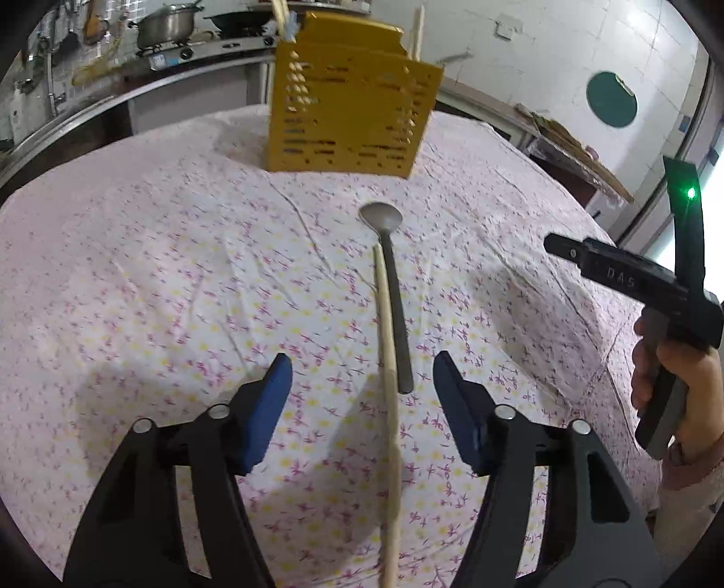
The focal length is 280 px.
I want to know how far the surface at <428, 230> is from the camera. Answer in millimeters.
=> About 237 millimeters
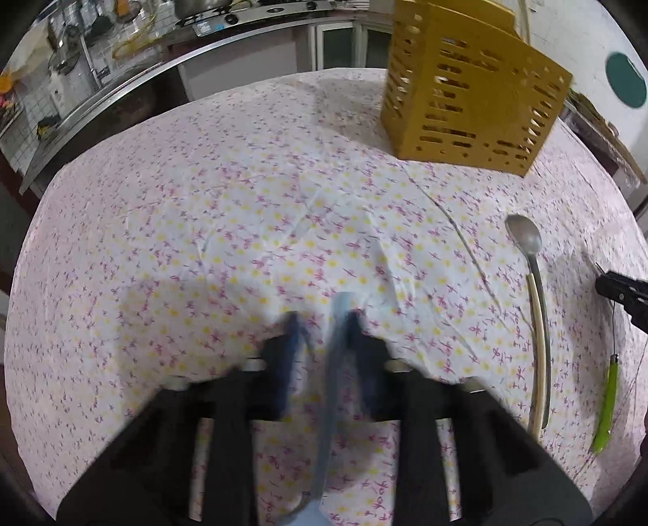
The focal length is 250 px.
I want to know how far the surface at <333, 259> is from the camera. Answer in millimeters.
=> About 141 millimeters
